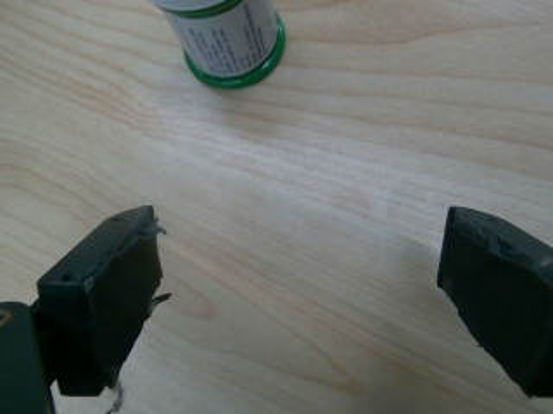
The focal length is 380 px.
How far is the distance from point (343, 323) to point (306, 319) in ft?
0.037

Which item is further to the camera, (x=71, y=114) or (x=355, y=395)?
(x=71, y=114)

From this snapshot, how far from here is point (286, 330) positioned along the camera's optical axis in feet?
0.386

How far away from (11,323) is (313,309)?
81mm

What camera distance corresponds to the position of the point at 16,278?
13.5 cm

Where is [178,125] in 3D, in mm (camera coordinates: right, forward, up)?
(-37, 139, 31)

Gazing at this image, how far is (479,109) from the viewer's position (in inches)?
4.92

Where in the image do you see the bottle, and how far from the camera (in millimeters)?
[232, 40], 117 millimeters

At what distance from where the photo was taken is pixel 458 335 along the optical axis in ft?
0.364

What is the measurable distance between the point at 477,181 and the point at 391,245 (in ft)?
0.112

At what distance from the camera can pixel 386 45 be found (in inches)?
5.30

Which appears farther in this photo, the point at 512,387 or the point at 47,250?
the point at 47,250

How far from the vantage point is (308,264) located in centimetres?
12.1

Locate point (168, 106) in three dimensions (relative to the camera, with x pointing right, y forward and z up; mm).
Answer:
(-41, 142, 38)

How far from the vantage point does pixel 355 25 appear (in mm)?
138

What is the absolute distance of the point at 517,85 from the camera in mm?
125

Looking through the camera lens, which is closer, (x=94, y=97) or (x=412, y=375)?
(x=412, y=375)

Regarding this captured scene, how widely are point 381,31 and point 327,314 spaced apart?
0.332 feet
